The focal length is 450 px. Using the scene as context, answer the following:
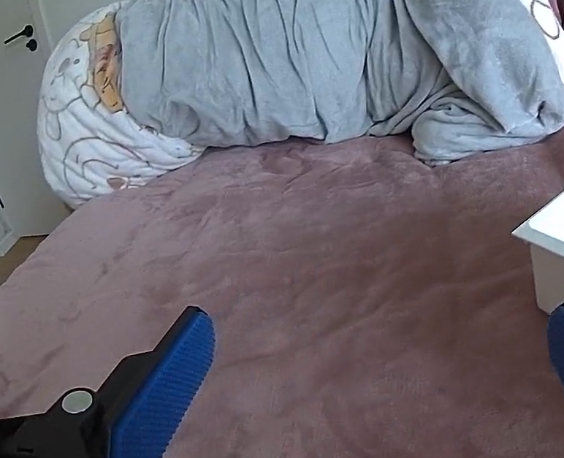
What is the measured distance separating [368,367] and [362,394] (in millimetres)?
30

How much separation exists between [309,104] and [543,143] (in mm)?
422

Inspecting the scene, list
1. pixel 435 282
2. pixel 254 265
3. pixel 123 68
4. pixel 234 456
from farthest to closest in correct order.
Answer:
pixel 123 68, pixel 254 265, pixel 435 282, pixel 234 456

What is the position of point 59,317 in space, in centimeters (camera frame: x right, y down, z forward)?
(-31.0, 12.4, 55.8)

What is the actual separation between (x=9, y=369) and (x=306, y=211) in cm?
48.3

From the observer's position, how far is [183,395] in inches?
4.02

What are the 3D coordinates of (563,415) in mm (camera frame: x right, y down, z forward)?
(196, 144, 261)

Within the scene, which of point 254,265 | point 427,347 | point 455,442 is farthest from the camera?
point 254,265

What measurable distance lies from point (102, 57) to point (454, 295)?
30.57 inches

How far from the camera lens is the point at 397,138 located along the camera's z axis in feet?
2.582

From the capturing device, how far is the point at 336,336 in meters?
0.436

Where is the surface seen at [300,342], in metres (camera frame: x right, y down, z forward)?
(0.016, 0.116, 0.449)

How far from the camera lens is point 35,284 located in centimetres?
62.3

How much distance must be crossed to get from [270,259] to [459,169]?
300mm

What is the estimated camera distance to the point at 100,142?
2.712 feet

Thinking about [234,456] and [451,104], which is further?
[451,104]

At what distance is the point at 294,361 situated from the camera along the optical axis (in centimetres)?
42.8

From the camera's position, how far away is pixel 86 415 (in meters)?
0.077

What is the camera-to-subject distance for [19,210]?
2155 mm

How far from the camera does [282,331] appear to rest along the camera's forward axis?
472 millimetres

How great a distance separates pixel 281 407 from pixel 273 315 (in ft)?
0.427

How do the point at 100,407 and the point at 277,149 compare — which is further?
the point at 277,149

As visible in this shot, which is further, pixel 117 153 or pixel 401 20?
pixel 117 153
